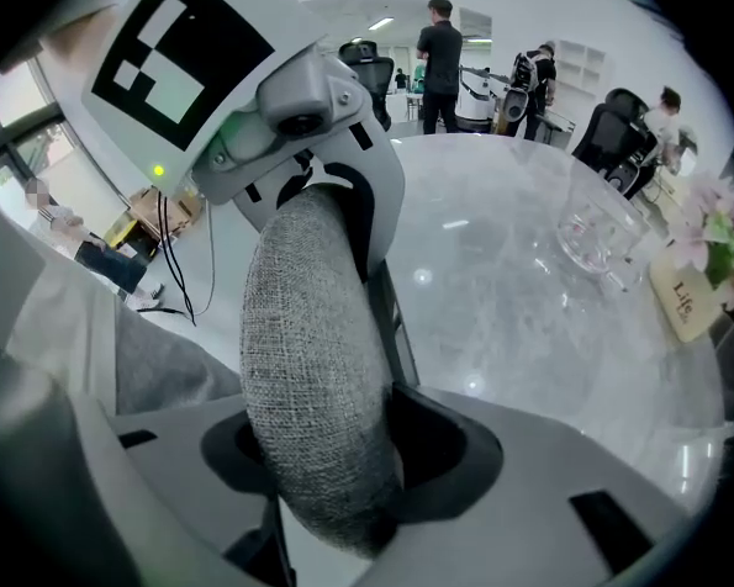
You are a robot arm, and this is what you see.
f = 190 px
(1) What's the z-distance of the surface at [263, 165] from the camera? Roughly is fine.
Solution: Its depth is about 0.07 m.
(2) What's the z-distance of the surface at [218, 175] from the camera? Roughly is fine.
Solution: Its depth is about 0.07 m.
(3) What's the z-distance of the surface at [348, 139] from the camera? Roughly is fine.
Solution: Its depth is about 0.07 m.
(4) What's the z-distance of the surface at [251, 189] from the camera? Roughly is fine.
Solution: Its depth is about 0.08 m.
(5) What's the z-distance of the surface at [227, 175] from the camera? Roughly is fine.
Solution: Its depth is about 0.07 m.
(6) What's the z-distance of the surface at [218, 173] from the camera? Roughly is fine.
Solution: Its depth is about 0.07 m.
